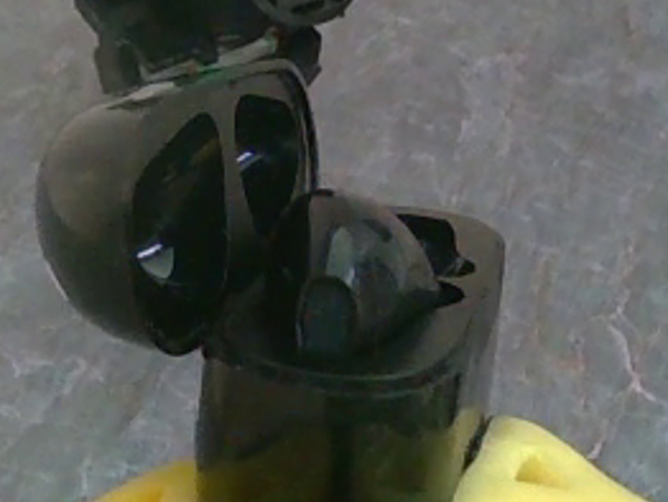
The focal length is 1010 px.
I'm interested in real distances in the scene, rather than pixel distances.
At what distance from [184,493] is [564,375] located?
14.61 inches

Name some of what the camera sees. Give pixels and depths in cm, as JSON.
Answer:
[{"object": "black charging case", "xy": [332, 419], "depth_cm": 7.0}]

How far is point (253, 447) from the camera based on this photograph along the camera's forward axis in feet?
0.240

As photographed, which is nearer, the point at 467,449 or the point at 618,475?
the point at 467,449

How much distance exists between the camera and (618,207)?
0.517 meters

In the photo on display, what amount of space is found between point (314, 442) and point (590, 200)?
1.536 feet

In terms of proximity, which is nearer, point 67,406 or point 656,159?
point 67,406

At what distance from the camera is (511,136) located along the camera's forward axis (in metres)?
0.547

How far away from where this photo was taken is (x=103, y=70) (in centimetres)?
43.6

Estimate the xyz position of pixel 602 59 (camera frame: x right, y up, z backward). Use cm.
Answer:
(16.6, 11.8, -61.1)

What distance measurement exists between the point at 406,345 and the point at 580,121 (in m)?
0.514

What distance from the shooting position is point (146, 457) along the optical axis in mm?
389

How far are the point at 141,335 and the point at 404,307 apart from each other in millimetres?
20

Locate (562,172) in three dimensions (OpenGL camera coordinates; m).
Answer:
(0.121, 0.042, -0.533)

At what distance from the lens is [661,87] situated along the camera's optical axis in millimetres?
597

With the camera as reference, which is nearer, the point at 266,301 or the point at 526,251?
the point at 266,301

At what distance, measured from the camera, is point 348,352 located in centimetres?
7.2

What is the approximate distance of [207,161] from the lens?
81mm
